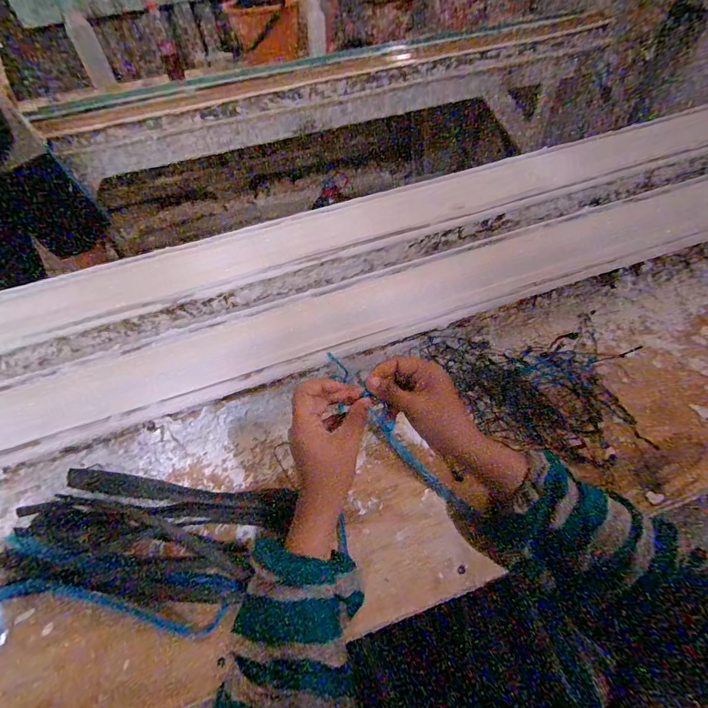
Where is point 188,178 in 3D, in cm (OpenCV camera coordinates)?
(-59.3, -62.7, 136.2)

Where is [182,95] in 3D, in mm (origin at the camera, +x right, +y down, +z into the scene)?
(-557, -837, 1231)

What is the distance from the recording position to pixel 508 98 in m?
1.46

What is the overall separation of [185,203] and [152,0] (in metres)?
1.07

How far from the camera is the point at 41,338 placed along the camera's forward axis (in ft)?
1.83

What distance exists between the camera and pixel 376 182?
4.935ft

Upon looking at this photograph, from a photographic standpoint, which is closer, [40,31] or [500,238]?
[500,238]

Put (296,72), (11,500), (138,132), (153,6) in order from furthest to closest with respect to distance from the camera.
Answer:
(153,6), (296,72), (138,132), (11,500)

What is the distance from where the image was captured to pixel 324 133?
1347mm

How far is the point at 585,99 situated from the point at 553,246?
108.0 centimetres

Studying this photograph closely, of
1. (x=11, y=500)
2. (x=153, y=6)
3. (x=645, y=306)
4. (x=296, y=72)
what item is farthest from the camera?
(x=153, y=6)

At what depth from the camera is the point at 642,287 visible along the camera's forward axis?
580 millimetres

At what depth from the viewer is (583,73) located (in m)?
1.27

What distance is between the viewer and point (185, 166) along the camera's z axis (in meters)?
1.33

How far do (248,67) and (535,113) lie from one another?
3.737 ft

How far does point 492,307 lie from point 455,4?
5.428 ft

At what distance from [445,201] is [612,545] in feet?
1.71

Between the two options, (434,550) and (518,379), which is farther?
(518,379)

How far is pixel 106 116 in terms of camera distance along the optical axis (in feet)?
3.74

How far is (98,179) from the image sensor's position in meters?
1.20

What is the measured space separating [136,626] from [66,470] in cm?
21.1

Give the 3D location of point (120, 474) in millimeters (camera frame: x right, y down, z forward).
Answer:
(-280, 145, 456)

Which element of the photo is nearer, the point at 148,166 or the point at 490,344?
the point at 490,344
